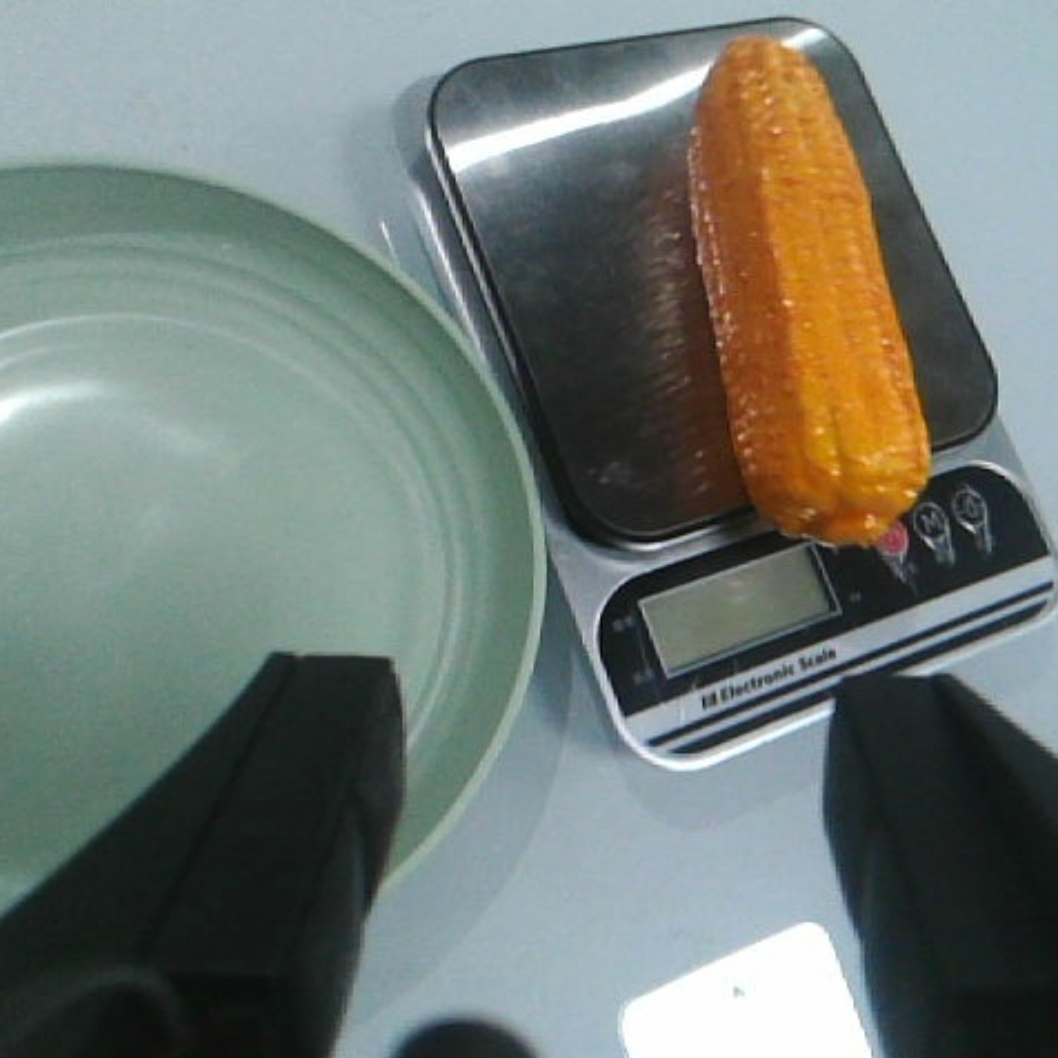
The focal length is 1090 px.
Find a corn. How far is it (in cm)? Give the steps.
Location: (816, 365)
Edge pixels: (711, 311), (885, 273)
Apparent span = sqrt((885 - 711)^2 + (311 - 273)^2) = 178 px
Physical span ≈ 4.4 cm
Distance from the camera = focal length * physical span / apparent span = 1090 * 4.4 / 178 = 26.9 cm
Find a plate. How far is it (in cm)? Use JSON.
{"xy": [214, 445], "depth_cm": 27.5}
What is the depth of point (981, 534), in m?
0.32
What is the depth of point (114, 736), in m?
0.25
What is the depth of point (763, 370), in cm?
26.4
